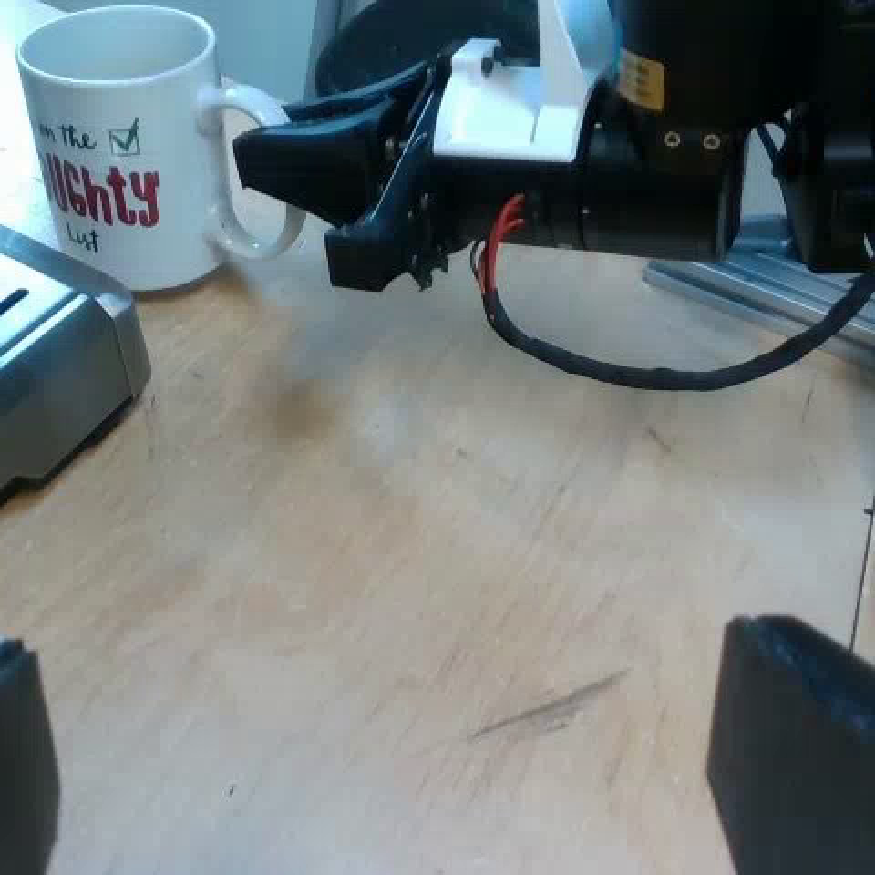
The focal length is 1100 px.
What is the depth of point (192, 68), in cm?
42.3
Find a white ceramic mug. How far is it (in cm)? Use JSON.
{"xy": [119, 148], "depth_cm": 43.3}
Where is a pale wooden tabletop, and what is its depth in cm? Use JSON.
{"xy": [391, 511], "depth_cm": 43.3}
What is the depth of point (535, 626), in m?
0.403
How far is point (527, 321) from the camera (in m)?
0.539
